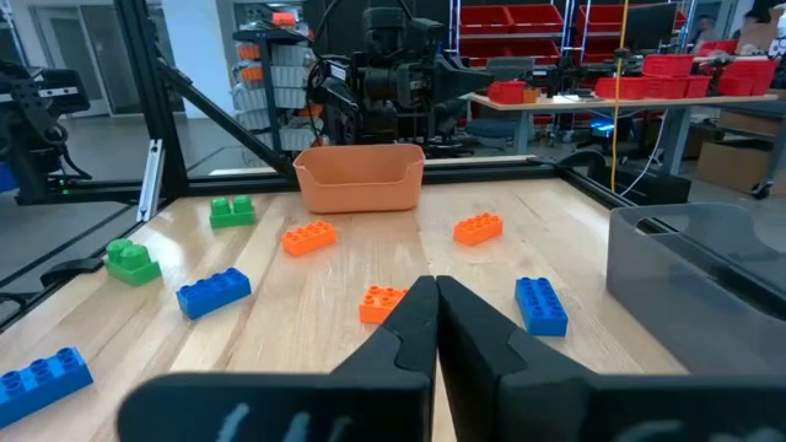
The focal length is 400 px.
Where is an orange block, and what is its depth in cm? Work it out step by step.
Location: (475, 228)
Opposite edges: (453, 238), (501, 220)
Apparent size = √((501 − 453)² + (238 − 220)²) = 51 px
Actual size ≈ 7.0 cm
Depth = focal length × actual size / apparent size = 400 × 7.0 / 51 = 54.9 cm
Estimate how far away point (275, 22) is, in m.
2.673
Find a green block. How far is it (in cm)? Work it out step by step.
Location: (132, 268)
Opposite edges: (107, 250), (159, 276)
Apparent size = √((159 − 107)² + (276 − 250)²) = 58 px
Actual size ≈ 6.4 cm
Depth = focal length × actual size / apparent size = 400 × 6.4 / 58 = 44.1 cm
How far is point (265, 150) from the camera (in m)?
0.706
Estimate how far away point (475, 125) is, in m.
3.263
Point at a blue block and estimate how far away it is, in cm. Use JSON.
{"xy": [33, 386], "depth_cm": 28.4}
